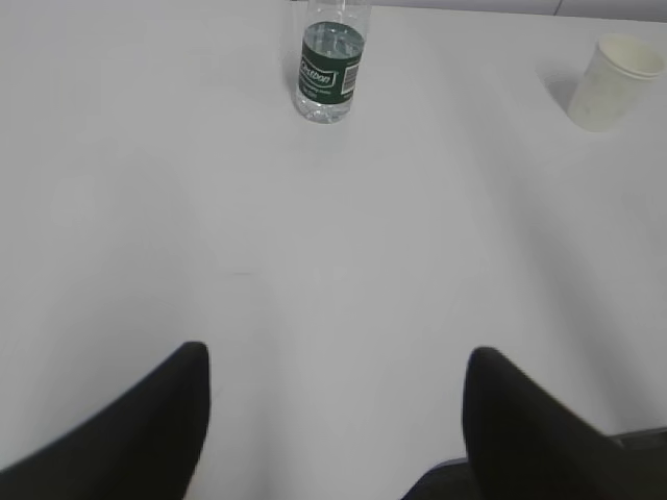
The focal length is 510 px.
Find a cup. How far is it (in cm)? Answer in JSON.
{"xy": [623, 67], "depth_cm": 50.5}
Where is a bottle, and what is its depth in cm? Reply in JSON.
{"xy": [337, 23], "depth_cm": 44.3}
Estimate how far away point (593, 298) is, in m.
0.430
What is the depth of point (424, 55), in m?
0.628
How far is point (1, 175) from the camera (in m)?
0.421
